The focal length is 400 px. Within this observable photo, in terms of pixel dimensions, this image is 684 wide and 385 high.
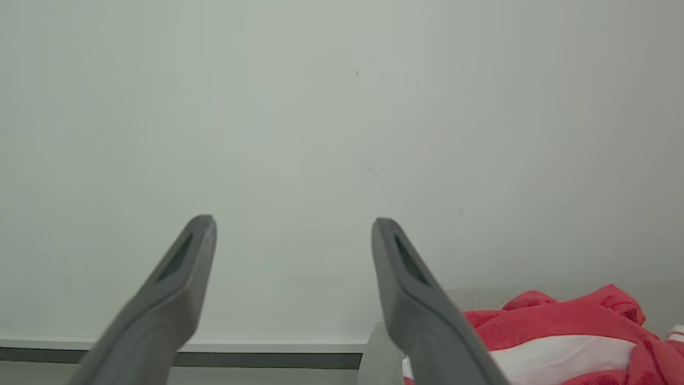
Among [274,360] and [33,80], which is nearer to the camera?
[33,80]

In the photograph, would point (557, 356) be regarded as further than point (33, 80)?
No

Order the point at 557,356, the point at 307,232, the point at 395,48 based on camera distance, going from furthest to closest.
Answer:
1. the point at 307,232
2. the point at 395,48
3. the point at 557,356

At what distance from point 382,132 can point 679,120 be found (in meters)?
0.470

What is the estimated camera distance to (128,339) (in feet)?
0.221

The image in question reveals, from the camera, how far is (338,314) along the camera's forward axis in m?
0.804

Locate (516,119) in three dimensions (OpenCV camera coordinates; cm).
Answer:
(28.1, -11.9, 68.0)

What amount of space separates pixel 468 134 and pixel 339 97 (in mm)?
222

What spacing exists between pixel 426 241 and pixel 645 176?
0.374 m

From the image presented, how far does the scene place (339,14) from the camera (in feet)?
2.045

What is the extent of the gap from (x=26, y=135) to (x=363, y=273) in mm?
682

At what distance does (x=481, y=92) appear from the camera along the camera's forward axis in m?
0.664

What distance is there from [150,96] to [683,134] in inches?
34.66

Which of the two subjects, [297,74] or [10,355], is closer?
[297,74]

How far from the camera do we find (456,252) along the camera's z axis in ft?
2.494

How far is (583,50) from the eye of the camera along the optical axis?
642 mm

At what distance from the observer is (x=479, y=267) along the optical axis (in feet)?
2.532

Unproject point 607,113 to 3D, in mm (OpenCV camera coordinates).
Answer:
(420, -125, 674)

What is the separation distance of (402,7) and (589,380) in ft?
1.766

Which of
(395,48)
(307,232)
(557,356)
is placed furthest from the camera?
(307,232)

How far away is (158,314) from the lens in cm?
7.5

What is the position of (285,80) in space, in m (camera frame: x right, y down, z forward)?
(-0.095, -0.185, 0.653)

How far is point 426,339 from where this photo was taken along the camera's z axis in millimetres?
78
